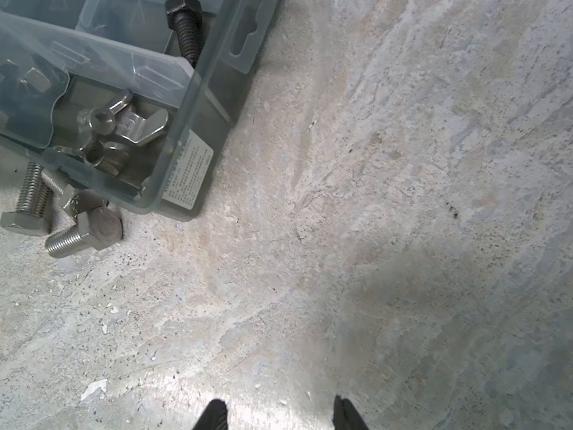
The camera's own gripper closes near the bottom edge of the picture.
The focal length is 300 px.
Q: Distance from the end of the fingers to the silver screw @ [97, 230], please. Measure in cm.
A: 15.0cm
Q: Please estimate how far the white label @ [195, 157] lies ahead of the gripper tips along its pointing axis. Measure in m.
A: 0.100m
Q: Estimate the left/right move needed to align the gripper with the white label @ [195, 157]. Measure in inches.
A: 1.6in to the left
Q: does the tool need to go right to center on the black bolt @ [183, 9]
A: nope
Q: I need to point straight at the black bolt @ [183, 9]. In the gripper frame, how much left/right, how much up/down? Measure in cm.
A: 5.4cm to the left, then 12.5cm up
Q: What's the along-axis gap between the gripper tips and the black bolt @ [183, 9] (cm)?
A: 16.3cm
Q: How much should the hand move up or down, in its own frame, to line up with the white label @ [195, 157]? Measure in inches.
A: 2.1in up
